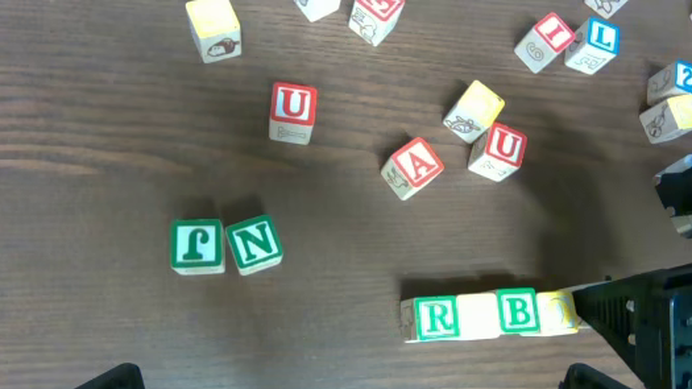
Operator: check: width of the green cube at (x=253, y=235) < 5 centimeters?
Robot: Yes
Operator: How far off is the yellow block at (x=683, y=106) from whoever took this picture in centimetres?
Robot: ~36.7 centimeters
